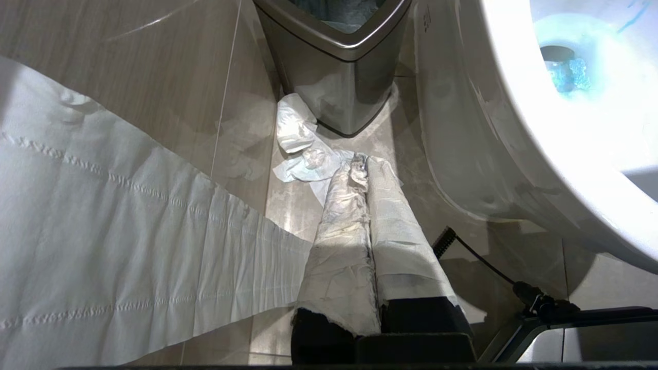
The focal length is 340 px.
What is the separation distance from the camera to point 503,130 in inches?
14.15

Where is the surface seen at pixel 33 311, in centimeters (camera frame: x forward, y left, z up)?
(10.9, 9.6, -4.0)

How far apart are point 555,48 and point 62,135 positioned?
608 mm

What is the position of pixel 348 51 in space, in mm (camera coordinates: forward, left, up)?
(491, -25, 196)

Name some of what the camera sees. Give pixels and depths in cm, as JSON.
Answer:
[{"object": "bowl", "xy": [514, 154], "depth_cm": 36.3}, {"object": "bin", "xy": [334, 66], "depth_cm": 52.7}]

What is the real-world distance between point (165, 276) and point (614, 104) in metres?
0.599

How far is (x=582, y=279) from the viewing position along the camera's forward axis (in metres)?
0.665

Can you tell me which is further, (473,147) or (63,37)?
(473,147)

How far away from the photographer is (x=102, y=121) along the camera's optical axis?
130 millimetres

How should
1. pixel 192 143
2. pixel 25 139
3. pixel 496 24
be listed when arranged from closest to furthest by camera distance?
pixel 25 139, pixel 496 24, pixel 192 143

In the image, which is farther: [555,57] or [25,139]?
[555,57]

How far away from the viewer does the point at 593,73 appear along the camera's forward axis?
0.492m

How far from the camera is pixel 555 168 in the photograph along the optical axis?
30.9 centimetres

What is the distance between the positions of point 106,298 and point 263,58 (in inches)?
23.29

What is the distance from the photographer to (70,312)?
0.399 ft

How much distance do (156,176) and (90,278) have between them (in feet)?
0.168

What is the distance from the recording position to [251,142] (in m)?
0.602

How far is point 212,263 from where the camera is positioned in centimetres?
22.7
